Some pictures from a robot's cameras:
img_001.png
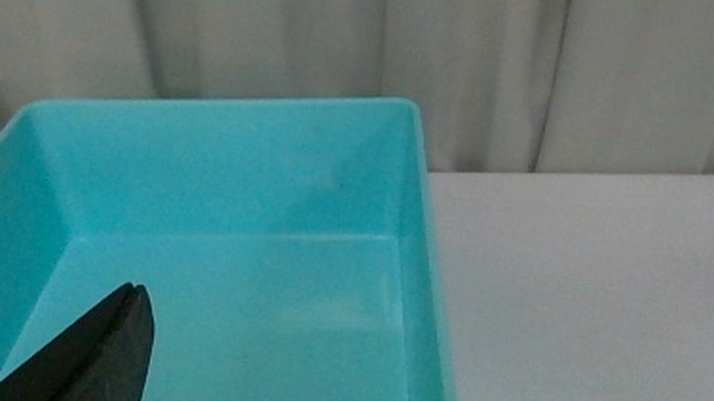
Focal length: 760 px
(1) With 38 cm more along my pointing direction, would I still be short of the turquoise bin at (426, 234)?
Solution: No
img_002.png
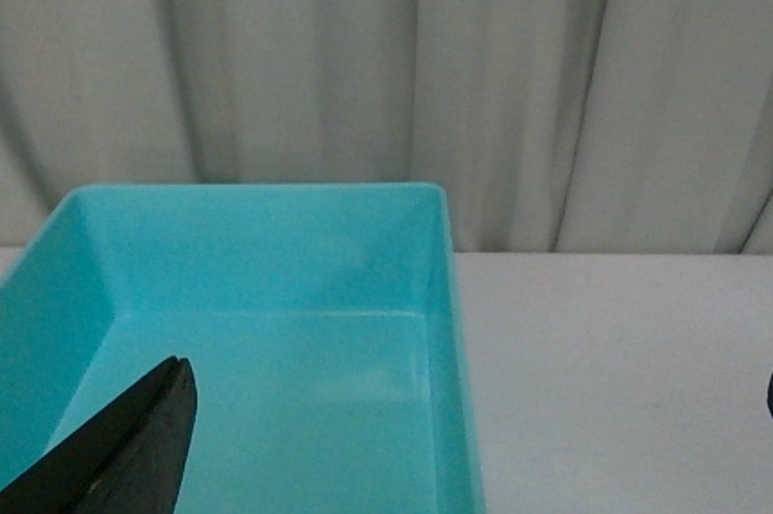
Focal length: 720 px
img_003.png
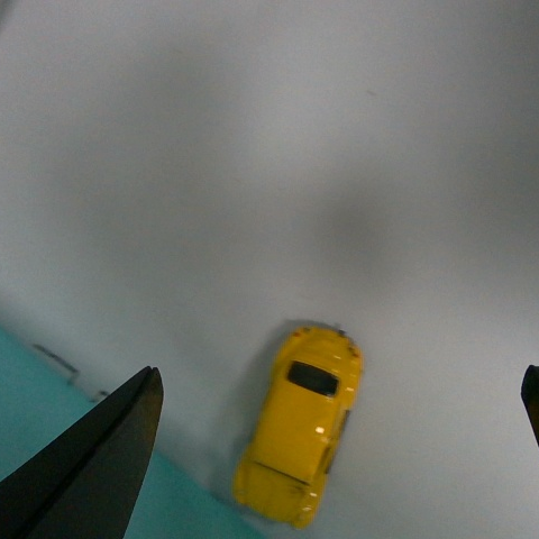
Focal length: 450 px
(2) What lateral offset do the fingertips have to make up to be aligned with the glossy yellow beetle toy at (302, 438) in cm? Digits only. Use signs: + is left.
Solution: +0.5
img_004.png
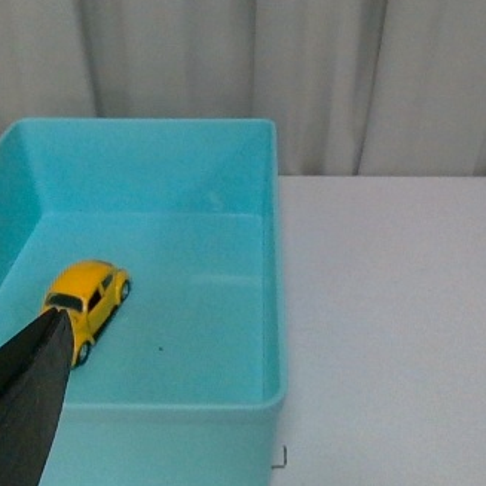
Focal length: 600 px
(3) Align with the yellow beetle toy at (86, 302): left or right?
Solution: left
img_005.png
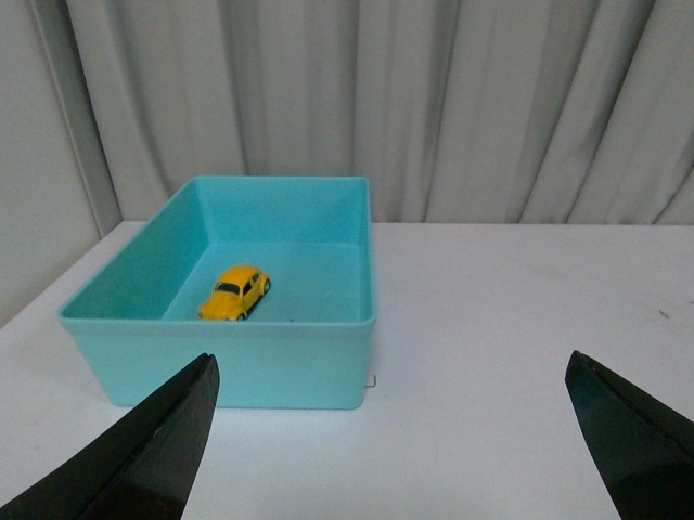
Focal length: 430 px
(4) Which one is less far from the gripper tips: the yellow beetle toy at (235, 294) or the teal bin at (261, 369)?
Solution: teal bin
